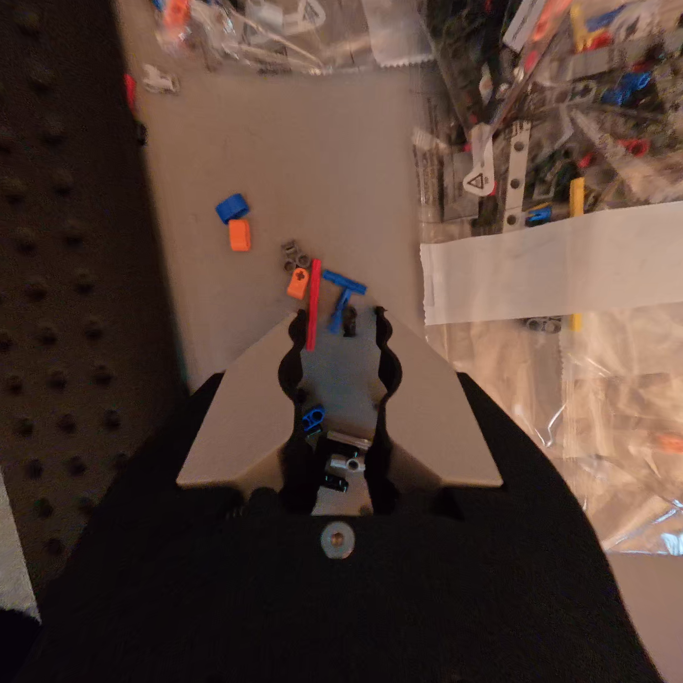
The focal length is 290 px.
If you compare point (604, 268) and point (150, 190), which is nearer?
point (604, 268)

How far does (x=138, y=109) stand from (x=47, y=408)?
156 millimetres

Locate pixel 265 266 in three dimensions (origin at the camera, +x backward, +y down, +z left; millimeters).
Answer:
(-153, -40, 41)

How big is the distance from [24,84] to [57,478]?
181mm

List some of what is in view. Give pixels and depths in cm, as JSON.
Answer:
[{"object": "grey table", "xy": [277, 148], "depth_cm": 14.6}, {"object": "orange brick", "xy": [239, 234], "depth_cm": 14.5}, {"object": "blue brick", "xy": [232, 207], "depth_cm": 14.3}, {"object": "red axle", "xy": [314, 303], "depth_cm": 15.0}, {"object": "grey connector", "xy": [293, 254], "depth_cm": 15.1}, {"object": "orange connector", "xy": [298, 282], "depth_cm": 14.6}]

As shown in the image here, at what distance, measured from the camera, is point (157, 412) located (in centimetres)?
14.2

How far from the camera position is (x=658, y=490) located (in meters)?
0.13

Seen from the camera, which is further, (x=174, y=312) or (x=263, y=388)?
(x=174, y=312)

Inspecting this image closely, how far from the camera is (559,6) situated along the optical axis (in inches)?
4.34

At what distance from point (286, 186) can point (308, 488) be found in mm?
164

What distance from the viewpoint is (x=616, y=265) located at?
11.9 centimetres

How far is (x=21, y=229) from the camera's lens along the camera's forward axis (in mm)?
131

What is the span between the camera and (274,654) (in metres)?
0.04

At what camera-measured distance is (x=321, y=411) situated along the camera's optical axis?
0.15m

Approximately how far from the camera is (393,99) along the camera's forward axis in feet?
0.47

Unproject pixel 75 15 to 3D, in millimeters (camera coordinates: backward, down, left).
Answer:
(-124, -141, 115)

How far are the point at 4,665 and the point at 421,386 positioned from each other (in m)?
0.27
